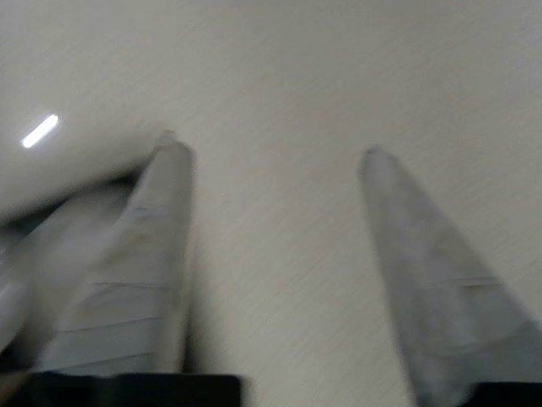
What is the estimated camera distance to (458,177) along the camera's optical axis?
24.2 cm

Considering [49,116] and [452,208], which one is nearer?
[452,208]

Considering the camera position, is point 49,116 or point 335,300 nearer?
point 335,300

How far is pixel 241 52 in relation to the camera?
0.932 feet

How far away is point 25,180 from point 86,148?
0.05 meters

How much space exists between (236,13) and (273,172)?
119 millimetres

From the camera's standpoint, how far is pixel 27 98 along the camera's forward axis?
1.010ft

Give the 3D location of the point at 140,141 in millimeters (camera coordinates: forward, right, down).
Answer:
(283, -87, -41)

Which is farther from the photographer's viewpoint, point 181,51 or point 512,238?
point 181,51

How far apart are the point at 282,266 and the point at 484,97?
0.15m

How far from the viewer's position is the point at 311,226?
25.0 cm

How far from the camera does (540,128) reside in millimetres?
241

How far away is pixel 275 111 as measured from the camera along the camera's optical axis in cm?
27.0

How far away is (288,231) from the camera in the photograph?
0.825ft

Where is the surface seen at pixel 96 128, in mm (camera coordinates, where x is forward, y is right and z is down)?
(291, -121, -52)

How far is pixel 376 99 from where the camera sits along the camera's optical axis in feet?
0.85

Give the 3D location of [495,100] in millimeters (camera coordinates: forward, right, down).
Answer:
(248, 126, -58)

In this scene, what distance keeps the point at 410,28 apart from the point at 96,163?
0.22 meters

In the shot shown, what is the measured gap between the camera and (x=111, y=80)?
29.8 centimetres

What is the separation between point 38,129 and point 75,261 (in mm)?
105

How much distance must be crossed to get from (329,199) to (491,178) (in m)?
0.09
